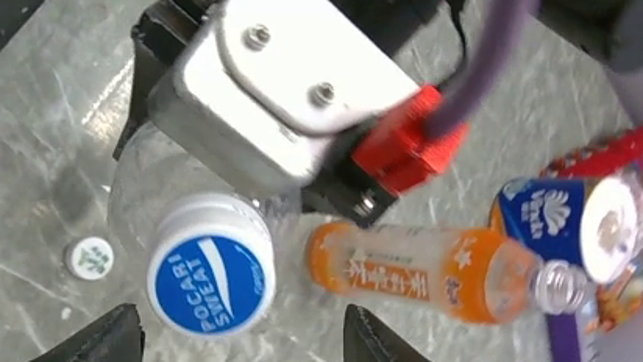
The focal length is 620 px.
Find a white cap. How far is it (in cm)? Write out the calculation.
Location: (209, 278)
Opposite edges: (211, 194), (211, 336)
Size in pixels = 336 - 194 = 142 px
True size: about 3.3 cm
Distance from the camera = focal length * true size / size in pixels = 620 * 3.3 / 142 = 14.4 cm
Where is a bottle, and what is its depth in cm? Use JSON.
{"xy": [476, 275], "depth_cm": 37.8}
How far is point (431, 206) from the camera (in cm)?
60.4
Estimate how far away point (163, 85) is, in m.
0.145
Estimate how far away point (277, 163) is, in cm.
14.2
